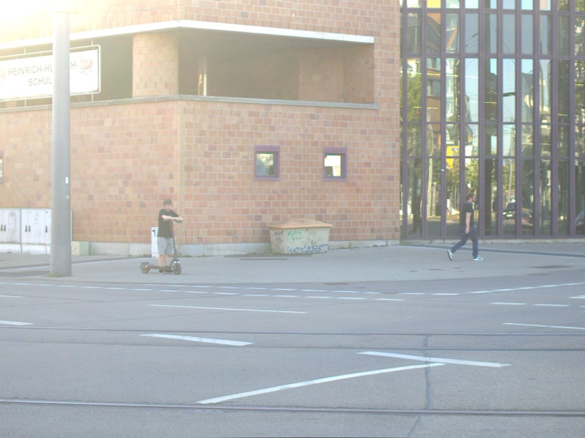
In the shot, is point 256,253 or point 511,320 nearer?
point 511,320

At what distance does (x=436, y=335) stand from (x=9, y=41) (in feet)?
95.2

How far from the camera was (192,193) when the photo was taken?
35.0 m

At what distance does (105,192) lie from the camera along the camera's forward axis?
37311 mm

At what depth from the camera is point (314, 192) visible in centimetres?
3716

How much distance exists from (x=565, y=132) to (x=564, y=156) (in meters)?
0.77

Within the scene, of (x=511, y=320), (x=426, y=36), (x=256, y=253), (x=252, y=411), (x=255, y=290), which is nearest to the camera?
(x=252, y=411)

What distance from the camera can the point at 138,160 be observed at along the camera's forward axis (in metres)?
36.4

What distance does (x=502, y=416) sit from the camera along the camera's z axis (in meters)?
8.84

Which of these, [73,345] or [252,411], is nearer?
[252,411]

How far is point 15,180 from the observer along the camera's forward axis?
40036mm

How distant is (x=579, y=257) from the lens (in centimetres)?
3314

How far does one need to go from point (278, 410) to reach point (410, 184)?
99.4 feet

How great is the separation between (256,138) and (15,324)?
69.1 feet

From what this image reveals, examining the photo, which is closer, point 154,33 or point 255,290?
point 255,290

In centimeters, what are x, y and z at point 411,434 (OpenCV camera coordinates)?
(79, 142, 828)

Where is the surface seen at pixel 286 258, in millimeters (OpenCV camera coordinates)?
(-149, 1031, 33024)

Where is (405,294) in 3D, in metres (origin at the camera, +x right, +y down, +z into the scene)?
(1.93, 1.28, 21.45)

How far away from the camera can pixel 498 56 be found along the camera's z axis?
39.8 meters

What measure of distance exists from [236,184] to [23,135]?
823cm

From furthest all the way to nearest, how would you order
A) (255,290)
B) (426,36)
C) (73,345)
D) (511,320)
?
1. (426,36)
2. (255,290)
3. (511,320)
4. (73,345)

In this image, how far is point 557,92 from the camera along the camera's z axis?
146ft

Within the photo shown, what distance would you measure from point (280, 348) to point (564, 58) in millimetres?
29389
